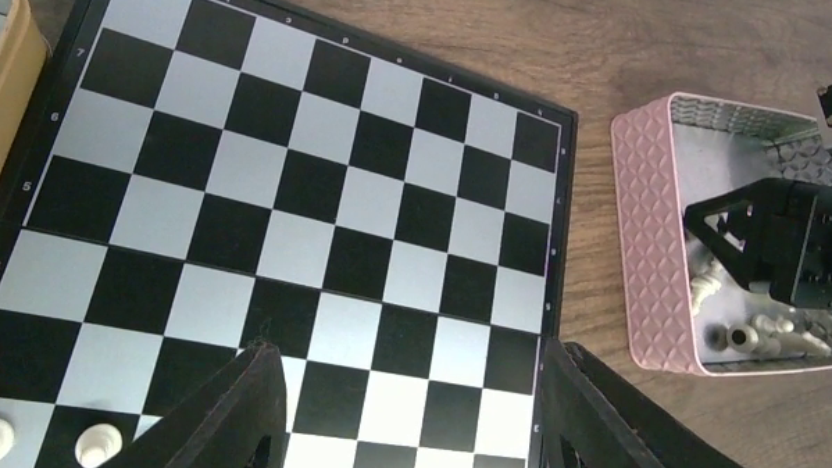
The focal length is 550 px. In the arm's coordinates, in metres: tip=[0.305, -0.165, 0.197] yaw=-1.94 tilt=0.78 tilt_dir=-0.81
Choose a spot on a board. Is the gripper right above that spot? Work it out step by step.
Board: pixel (240, 170)
Going straight down, the gripper lands at: (270, 343)
Offset right in the picture ≈ -0.018 m
Offset up in the picture ≈ 0.080 m
Picture right, in the arm's axes = (cos(yaw), sin(yaw)) = (cos(-1.94), sin(-1.94)) = (-0.361, -0.933)
Picture up, in the arm's axes = (-sin(yaw), cos(yaw)) = (0.933, -0.361)
Move = offset right × picture right + offset up × picture up = -0.018 × (-0.361, -0.933) + 0.080 × (0.933, -0.361) = (0.081, -0.012) m
New position = tip + move = (0.305, -0.165) + (0.081, -0.012) = (0.386, -0.177) m
Length of the move = √(0.081² + (-0.012)²) = 0.082 m
Lined up (within 0.02 m)? 0.082 ≥ 0.02, so no
